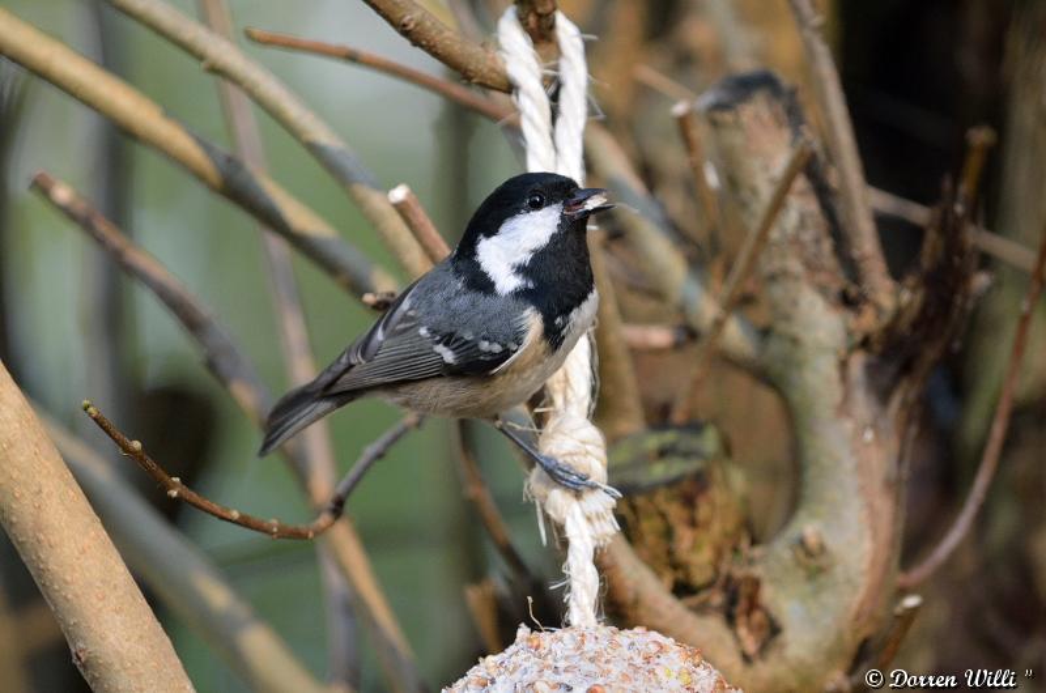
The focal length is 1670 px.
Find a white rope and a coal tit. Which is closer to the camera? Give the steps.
White rope: pixel (577, 368), depth ~ 38.2 cm
Coal tit: pixel (476, 319), depth ~ 43.8 cm
Depths: 38.2 < 43.8
Answer: white rope
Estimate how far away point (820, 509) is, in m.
0.421
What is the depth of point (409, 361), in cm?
45.2
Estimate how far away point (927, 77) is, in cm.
63.5
